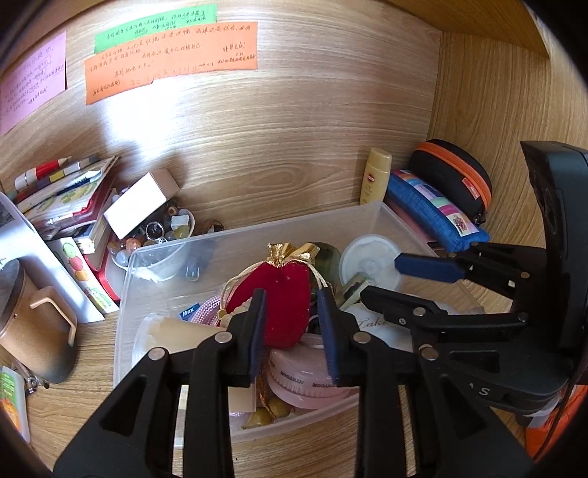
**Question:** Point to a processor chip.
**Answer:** not visible

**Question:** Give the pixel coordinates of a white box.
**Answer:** 139,202

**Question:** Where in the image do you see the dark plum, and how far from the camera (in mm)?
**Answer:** no dark plum in this image

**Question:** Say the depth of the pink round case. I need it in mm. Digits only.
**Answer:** 113

